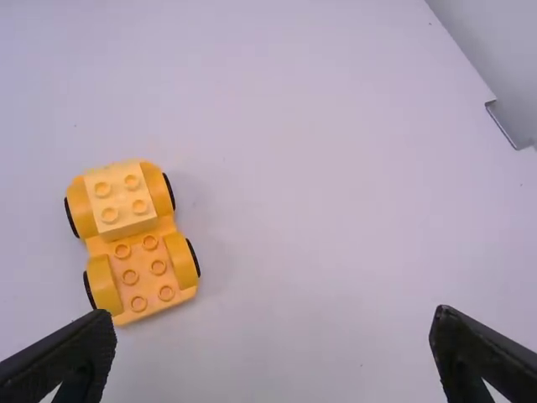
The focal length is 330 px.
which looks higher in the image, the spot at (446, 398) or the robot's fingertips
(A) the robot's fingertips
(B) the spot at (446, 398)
(A) the robot's fingertips
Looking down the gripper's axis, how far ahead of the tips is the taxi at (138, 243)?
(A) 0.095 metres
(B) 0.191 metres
(A) 0.095 metres
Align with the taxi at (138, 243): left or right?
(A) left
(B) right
(A) left
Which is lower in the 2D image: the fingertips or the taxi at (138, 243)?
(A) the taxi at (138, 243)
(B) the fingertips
(B) the fingertips
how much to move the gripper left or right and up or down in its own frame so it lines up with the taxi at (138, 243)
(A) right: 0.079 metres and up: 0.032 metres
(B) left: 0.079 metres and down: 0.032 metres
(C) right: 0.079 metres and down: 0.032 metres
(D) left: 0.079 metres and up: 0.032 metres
(B) left: 0.079 metres and down: 0.032 metres
